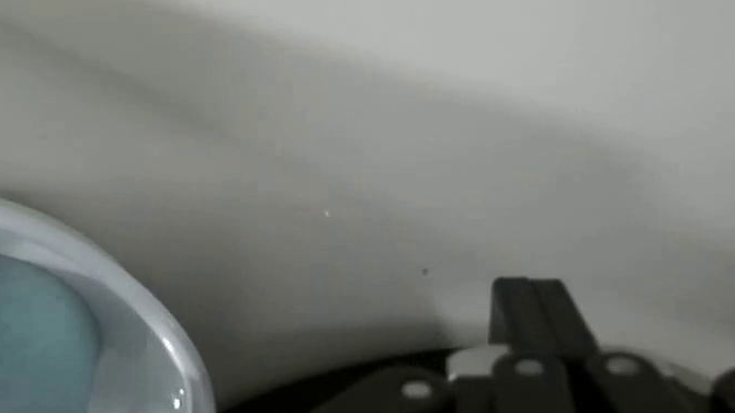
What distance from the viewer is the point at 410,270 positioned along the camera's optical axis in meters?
0.227

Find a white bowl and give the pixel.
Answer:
[161, 367]

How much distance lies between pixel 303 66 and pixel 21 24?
64 mm

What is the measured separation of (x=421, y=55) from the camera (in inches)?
7.41

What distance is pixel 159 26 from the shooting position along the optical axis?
0.185 m

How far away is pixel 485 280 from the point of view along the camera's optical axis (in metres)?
0.230

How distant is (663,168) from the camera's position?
0.205 metres

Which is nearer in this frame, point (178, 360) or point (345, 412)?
point (345, 412)

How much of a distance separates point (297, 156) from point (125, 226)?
53 mm

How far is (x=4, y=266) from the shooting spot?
21.7 cm

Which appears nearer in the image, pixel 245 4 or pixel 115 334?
pixel 245 4

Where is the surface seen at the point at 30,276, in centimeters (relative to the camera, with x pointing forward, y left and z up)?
(21.8, 9.0, -1.9)

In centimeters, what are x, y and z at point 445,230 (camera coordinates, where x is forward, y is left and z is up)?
(21.9, -2.1, -0.7)

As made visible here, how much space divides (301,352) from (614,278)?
9.7 centimetres

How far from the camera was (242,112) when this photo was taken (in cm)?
19.8

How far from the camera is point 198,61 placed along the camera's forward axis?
0.190 m

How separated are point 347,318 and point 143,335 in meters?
0.059
